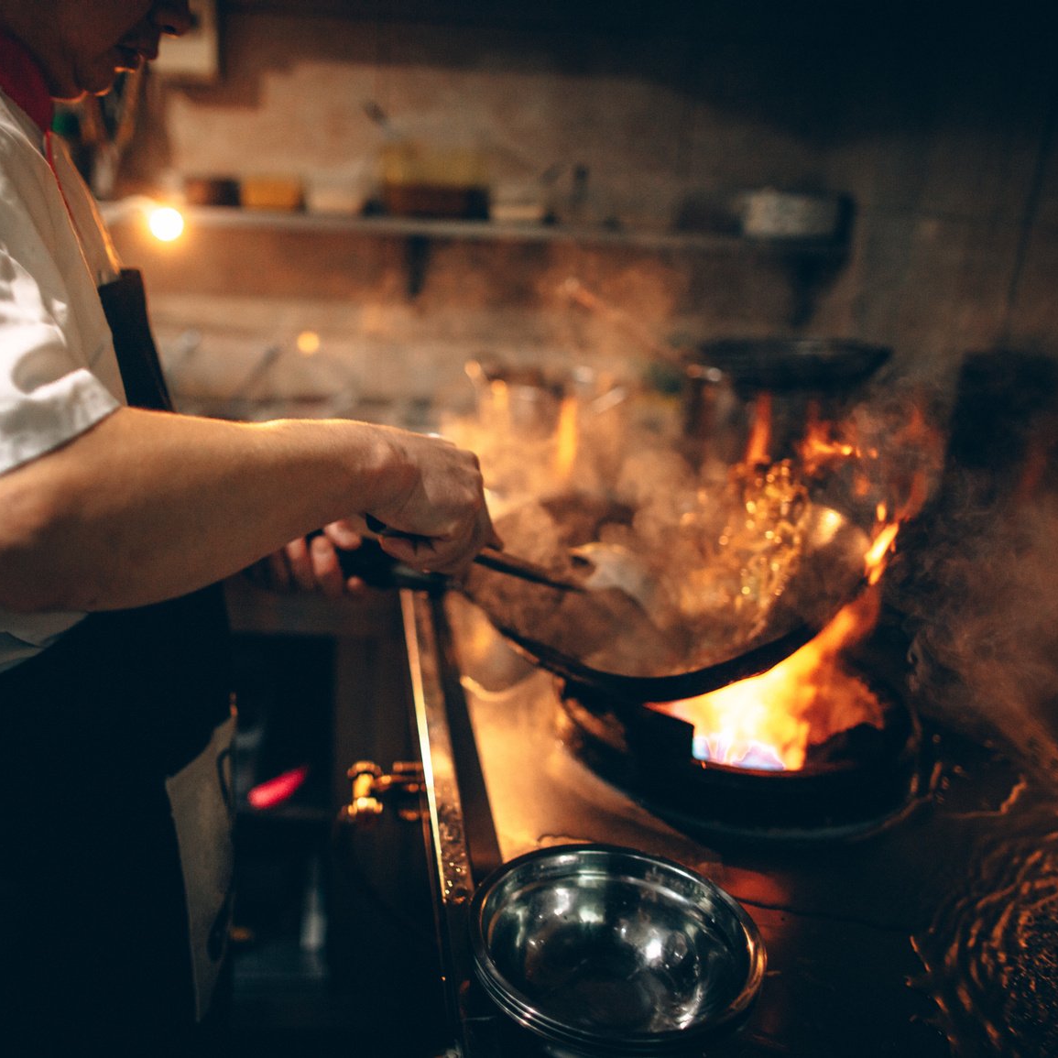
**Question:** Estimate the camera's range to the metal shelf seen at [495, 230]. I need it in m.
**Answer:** Depth: 1.505 m.

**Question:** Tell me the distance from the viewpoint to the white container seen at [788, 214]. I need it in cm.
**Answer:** Around 149.7 cm.

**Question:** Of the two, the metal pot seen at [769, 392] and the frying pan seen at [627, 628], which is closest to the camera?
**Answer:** The frying pan, it seems.

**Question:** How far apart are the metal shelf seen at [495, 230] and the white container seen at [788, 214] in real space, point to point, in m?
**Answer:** I get 0.414 m.

